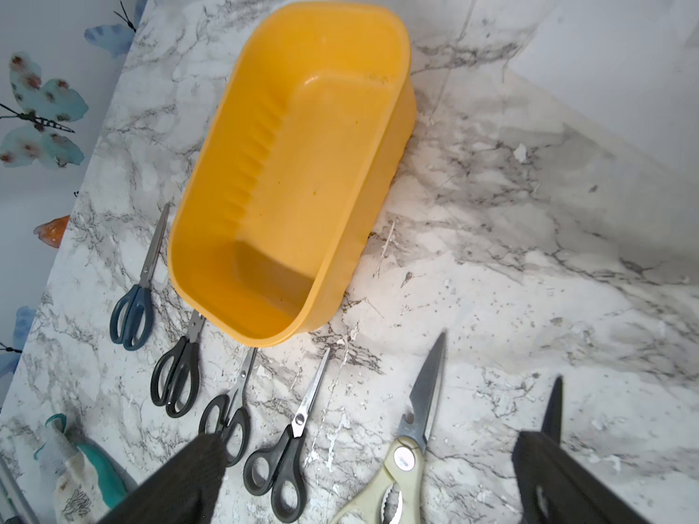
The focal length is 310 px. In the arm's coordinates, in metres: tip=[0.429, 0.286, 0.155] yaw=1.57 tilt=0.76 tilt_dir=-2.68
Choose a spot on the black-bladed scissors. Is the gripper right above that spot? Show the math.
Black-bladed scissors: at (133, 302)
Where the gripper would land: (439, 391)
Gap right in the image ≈ -0.358 m
Gap up in the image ≈ 0.074 m
Image right, in the arm's axes = (cos(yaw), sin(yaw)) = (cos(1.57), sin(1.57)) = (0.001, 1.000)
Image up, in the arm's axes = (-sin(yaw), cos(yaw)) = (-1.000, 0.001)
Move = gap right × image right + gap up × image up = -0.358 × (0.001, 1.000) + 0.074 × (-1.000, 0.001) = (-0.074, -0.358) m
Target = tip + move = (0.429, 0.286) + (-0.074, -0.358) = (0.355, -0.072) m
Length of the move = √((-0.074)² + (-0.358)²) = 0.366 m
Lined up (within 0.02 m)? 0.366 ≥ 0.02, so no
